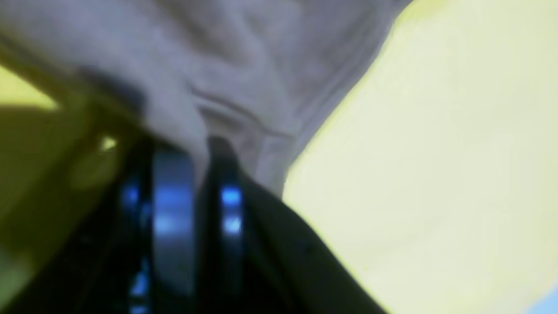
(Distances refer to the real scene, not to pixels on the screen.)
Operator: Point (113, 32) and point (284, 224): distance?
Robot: 5.5 centimetres
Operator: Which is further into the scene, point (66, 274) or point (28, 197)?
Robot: point (28, 197)
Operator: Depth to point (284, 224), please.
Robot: 9.0 centimetres
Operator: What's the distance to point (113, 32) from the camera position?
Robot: 10.5 centimetres
